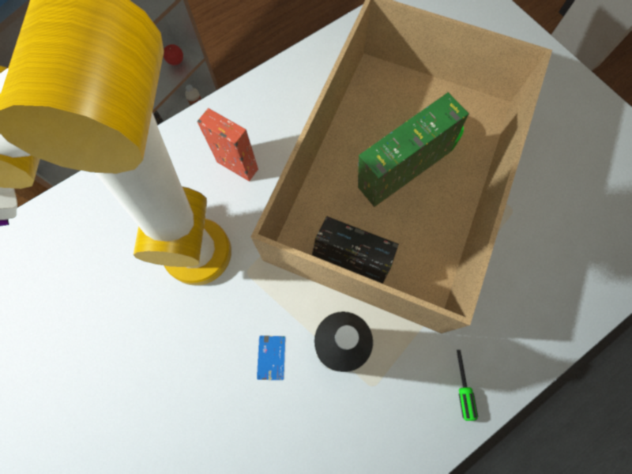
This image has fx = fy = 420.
Question: What depth does the camera see the card located at 271,358 at?
Answer: About 83.5 cm from the camera.

Question: What depth does the camera see the spot at pixel 36,24 at?
Answer: About 31.8 cm from the camera.

Question: What depth does the camera see the screwdriver located at 466,395 at?
Answer: About 78.8 cm from the camera.

Question: What depth does the camera see the bottle located at 343,342 at?
Answer: About 54.2 cm from the camera.

Question: What depth does the camera see the box located at 228,144 at?
Answer: About 81.4 cm from the camera.

Question: What depth does the camera see the spot at pixel 387,84 at?
Answer: About 102.8 cm from the camera.

